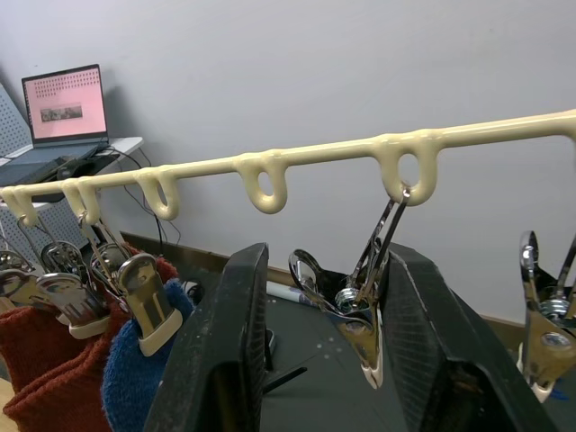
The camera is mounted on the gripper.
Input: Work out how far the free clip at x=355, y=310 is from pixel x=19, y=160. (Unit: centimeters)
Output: about 130.0cm
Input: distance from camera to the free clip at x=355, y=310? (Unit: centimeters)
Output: about 8.8cm
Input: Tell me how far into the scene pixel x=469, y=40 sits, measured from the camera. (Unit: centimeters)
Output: about 63.7cm
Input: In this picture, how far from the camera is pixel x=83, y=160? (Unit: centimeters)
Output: about 94.1cm
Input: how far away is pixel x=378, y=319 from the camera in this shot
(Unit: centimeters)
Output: about 9.7cm
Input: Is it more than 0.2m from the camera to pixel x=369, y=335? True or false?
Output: false
